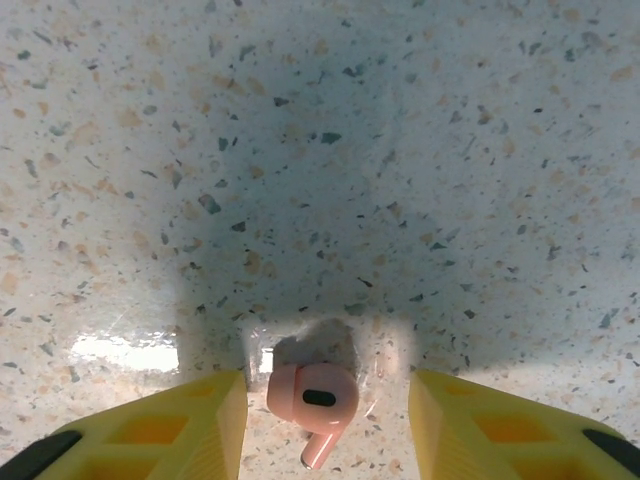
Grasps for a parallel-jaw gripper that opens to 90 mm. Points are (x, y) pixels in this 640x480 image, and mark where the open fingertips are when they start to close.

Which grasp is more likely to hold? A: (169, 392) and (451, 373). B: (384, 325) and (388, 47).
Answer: A

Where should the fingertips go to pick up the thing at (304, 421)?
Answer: [[306, 316], [314, 440]]

